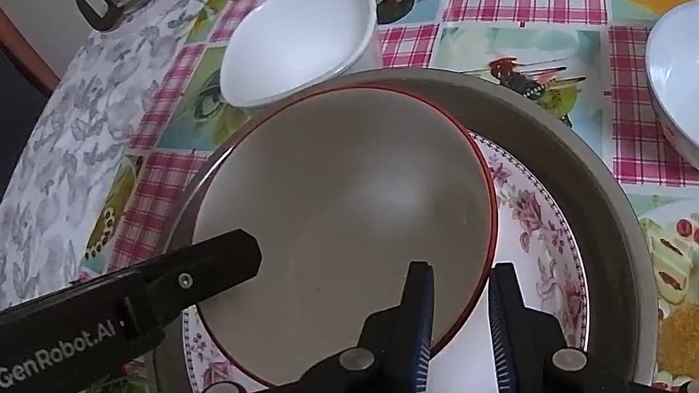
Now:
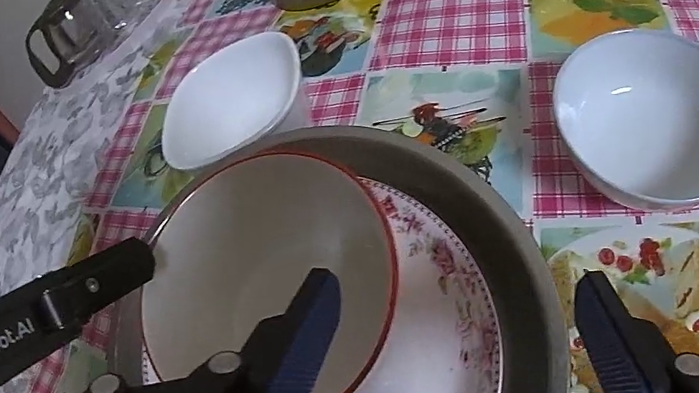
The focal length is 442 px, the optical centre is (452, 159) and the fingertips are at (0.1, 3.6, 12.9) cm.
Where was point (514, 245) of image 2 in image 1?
[608, 205]
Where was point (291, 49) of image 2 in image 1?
out of view
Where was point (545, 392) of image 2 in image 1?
[630, 363]
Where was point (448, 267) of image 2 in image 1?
[533, 224]
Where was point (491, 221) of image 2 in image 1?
[584, 178]
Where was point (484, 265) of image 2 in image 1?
[575, 224]
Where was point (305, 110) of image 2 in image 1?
[377, 55]
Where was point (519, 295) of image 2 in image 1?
[606, 260]
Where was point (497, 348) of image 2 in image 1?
[584, 312]
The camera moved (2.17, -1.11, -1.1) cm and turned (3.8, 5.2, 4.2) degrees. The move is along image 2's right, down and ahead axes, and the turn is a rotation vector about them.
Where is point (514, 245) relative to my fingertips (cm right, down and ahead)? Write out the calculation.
Match in image 1: (608, 205)
Lens distortion: too large to triangulate
Depth by eye ~ 18.3 cm
Right of the camera = (x - centre x) * depth / focal length = (514 - 452) * 18.3 / 442 = 2.6 cm
Down from the camera = (y - centre y) * depth / focal length = (245 - 159) * 18.3 / 442 = 3.6 cm
From the fingertips = (right, down, depth) - fingertips = (2.6, 3.6, 18.3) - (0.1, 3.6, 12.9) = (2.5, 0.0, 5.4) cm
Would closing now pinch that exact spot? no
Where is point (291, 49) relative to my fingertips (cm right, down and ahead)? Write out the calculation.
Match in image 1: out of view, so can't triangulate
Depth by eye ~ 27.3 cm
Right of the camera ~ -10.7 cm
Down from the camera ~ -7.3 cm
From the fingertips = (right, down, depth) - fingertips = (-10.7, -7.3, 27.3) - (0.1, 3.6, 12.9) = (-10.8, -10.9, 14.4) cm
Would closing now pinch that exact spot? no
